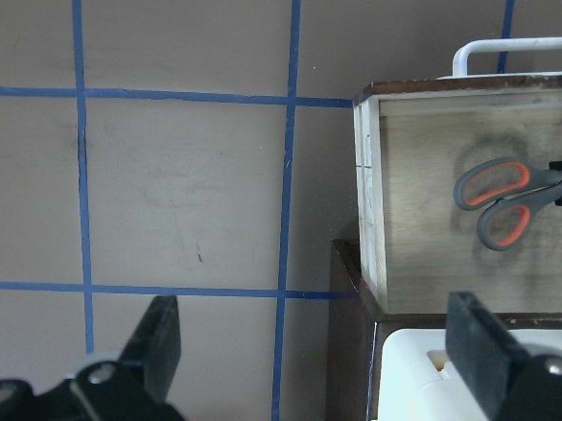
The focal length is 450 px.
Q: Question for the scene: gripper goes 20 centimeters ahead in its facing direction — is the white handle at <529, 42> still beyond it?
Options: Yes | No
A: Yes
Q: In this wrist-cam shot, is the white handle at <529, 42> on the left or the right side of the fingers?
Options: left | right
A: right
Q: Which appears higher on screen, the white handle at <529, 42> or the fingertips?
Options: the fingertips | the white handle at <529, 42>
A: the white handle at <529, 42>
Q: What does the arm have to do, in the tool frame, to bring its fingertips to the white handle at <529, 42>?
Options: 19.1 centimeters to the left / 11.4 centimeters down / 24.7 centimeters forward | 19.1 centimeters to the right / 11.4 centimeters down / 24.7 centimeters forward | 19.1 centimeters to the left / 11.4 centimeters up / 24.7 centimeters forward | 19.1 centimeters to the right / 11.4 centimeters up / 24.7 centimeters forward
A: 19.1 centimeters to the right / 11.4 centimeters up / 24.7 centimeters forward
